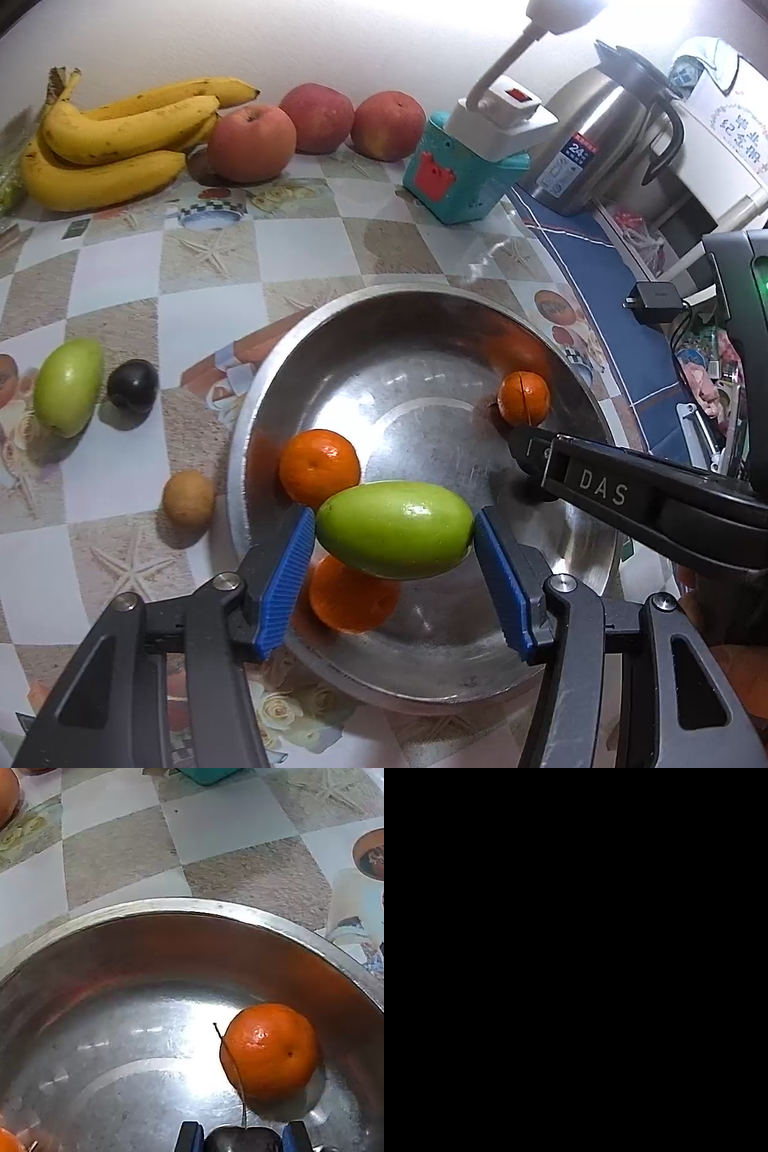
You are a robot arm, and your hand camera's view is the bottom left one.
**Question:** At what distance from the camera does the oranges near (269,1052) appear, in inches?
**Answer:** 5.1 inches

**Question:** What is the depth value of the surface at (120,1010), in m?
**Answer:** 0.180 meters

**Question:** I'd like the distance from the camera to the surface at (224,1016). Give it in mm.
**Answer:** 168 millimeters

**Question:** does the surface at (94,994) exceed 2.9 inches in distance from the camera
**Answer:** Yes

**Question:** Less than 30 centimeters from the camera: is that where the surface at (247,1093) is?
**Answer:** Yes

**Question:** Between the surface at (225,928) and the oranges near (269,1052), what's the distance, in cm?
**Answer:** 5.3 centimeters

